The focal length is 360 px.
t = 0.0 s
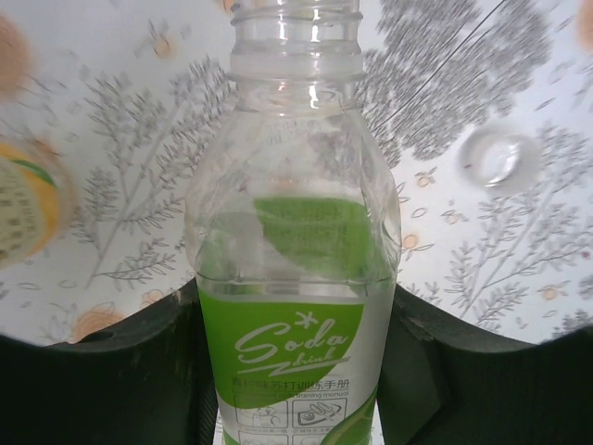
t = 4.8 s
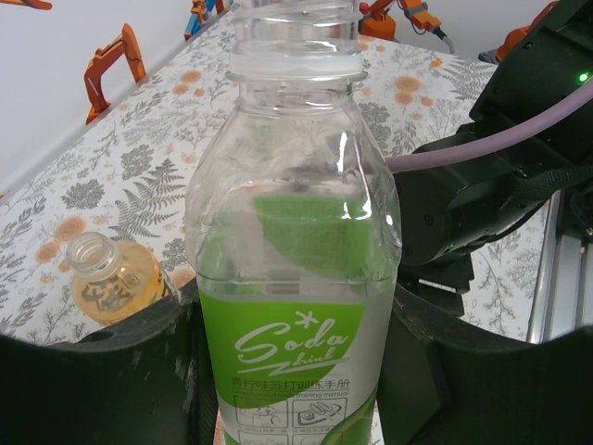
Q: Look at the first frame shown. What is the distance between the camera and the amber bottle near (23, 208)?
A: In camera coordinates, the amber bottle near (23, 208) has a depth of 164 mm.
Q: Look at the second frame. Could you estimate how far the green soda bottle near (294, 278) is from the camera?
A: Seen from the camera, the green soda bottle near (294, 278) lies at a depth of 86 mm.
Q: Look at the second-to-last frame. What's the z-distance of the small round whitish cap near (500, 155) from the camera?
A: The small round whitish cap near (500, 155) sits 197 mm from the camera.
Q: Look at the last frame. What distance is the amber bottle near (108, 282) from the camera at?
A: The estimated depth of the amber bottle near (108, 282) from the camera is 245 mm.
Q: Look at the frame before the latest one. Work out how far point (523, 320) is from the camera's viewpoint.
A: The estimated depth of point (523, 320) from the camera is 229 mm.
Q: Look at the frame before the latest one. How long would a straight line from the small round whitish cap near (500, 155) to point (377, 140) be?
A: From the small round whitish cap near (500, 155) to point (377, 140) it is 69 mm.
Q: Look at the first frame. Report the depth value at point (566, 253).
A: The picture puts point (566, 253) at a depth of 214 mm.
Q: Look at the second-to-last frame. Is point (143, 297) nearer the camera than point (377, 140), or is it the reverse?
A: Looking at point (143, 297) and point (377, 140), the camera sits closer to point (377, 140).
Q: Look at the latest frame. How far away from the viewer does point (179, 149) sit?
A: Point (179, 149) sits 579 mm from the camera.
